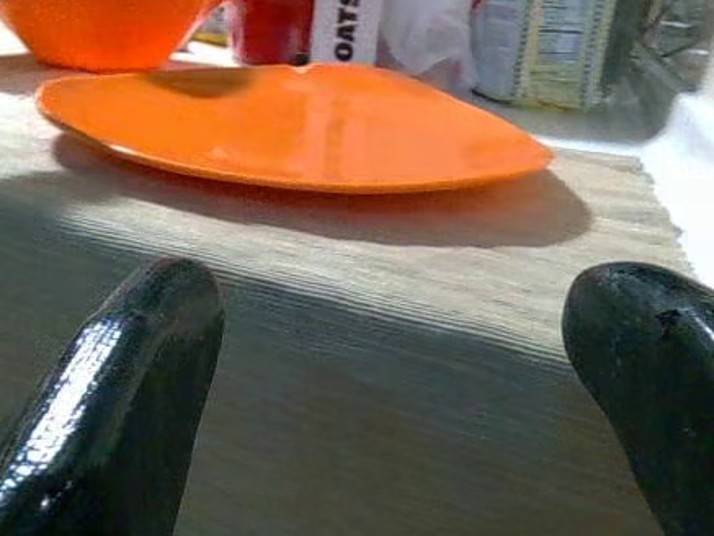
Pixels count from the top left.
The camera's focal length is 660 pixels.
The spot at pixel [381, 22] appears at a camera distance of 46.4 centimetres.
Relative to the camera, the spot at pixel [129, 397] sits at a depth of 6.6 centimetres.
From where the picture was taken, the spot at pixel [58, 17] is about 39.6 centimetres away.
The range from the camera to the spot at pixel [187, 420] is 8.5 centimetres.
